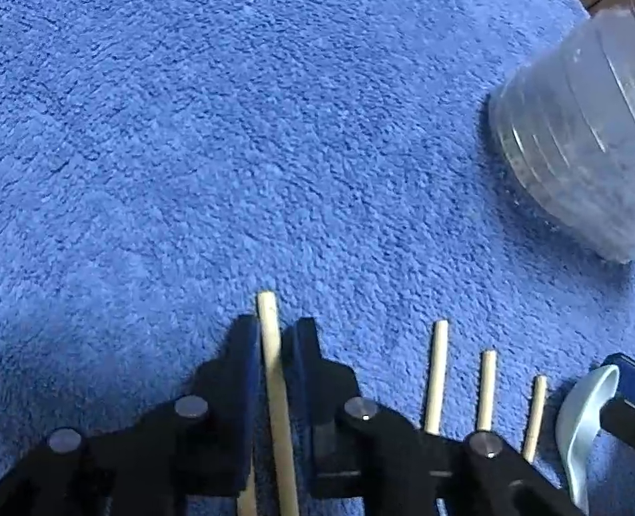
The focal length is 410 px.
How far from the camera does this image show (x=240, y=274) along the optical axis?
0.128 metres

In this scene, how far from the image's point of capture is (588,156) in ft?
0.491

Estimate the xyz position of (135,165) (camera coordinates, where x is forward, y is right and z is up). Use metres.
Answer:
(0.121, -0.059, 0.029)

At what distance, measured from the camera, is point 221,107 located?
0.135 metres

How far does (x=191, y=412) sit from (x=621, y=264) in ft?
0.867

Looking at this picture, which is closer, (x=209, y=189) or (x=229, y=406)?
(x=229, y=406)

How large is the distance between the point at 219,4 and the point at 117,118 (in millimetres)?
68

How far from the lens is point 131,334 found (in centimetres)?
11.2

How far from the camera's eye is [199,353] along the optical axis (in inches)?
4.69

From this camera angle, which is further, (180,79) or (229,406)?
(180,79)

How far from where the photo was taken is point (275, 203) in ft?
0.446

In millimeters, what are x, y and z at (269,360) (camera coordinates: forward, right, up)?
(124, -15, -32)

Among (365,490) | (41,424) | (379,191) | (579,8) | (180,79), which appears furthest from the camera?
(579,8)

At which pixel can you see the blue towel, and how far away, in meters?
(149,105), 0.125 meters

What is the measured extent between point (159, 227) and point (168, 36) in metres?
0.076

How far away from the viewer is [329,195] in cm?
14.4

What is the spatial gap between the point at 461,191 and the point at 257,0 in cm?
12.1

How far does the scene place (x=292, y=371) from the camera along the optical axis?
123 mm
